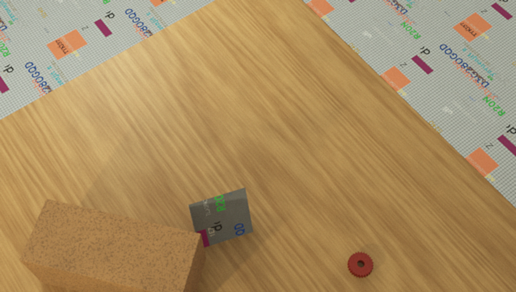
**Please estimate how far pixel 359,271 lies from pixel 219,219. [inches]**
9 inches

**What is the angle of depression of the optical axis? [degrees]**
61°

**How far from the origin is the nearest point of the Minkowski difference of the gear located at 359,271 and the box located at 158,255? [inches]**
8 inches

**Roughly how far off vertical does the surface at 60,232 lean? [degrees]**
90°

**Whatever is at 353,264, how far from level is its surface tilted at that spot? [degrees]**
1°

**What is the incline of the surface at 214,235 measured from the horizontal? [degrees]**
69°

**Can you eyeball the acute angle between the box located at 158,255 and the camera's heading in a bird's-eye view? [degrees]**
77°

